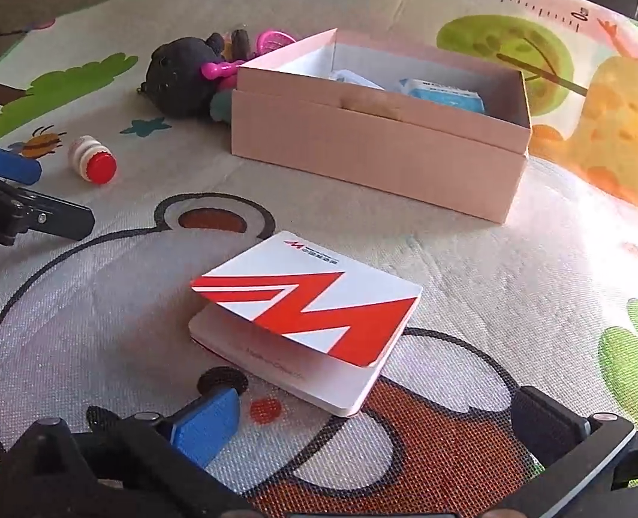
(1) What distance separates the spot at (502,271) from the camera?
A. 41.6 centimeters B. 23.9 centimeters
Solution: B.
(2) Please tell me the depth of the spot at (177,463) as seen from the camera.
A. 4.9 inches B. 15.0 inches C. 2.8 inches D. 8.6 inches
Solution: C.
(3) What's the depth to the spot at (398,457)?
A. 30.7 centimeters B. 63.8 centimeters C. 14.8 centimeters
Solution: C.
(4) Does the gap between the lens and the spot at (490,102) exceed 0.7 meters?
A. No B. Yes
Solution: A.
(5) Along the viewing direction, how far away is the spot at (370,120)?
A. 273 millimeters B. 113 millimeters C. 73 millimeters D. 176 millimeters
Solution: A.
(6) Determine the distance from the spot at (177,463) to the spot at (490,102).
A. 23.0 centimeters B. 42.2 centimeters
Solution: B.
